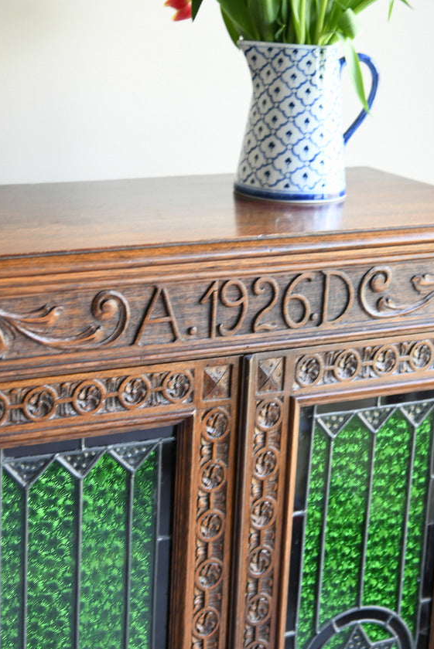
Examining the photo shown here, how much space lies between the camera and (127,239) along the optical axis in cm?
121

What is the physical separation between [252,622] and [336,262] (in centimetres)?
54

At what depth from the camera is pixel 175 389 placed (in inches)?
50.1

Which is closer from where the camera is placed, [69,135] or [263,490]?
[263,490]

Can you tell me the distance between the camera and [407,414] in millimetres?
1458

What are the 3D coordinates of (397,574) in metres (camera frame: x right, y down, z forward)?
(0.29, 0.40, 1.53)

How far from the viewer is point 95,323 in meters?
1.19

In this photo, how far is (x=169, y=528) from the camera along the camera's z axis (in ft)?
4.38

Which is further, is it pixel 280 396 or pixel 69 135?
pixel 69 135

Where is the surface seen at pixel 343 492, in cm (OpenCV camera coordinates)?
(19, 25, 144)

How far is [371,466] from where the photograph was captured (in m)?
1.45

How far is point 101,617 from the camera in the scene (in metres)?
1.32

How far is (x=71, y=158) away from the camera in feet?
5.53

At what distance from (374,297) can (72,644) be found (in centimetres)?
64

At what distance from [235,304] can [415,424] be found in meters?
0.39

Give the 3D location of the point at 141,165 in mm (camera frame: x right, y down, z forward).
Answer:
(-136, -285, 1743)

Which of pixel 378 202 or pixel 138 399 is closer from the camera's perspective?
pixel 138 399

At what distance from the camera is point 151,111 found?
1.72 m

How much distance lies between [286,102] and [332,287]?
29cm

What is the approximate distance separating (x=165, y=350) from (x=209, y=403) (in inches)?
4.2

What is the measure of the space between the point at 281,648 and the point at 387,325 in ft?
1.67
